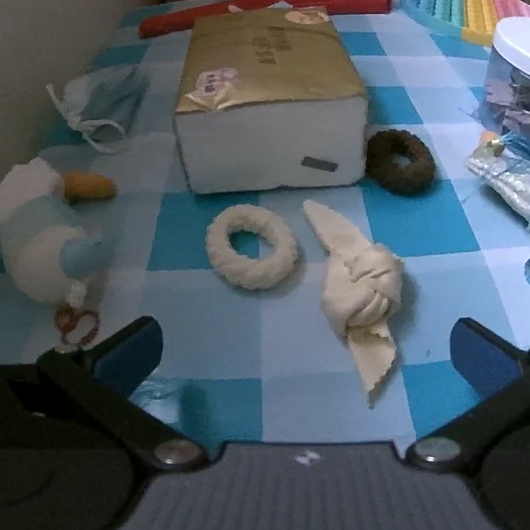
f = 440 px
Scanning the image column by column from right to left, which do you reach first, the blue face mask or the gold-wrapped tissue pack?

The gold-wrapped tissue pack.

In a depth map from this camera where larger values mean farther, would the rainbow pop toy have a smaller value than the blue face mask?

No.

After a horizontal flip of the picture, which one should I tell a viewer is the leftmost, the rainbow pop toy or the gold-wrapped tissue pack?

The rainbow pop toy.

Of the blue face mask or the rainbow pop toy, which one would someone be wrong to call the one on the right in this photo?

The blue face mask.

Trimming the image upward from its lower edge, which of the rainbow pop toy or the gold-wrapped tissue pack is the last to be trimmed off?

The rainbow pop toy.

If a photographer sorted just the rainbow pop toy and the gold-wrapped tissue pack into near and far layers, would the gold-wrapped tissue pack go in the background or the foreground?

The foreground.

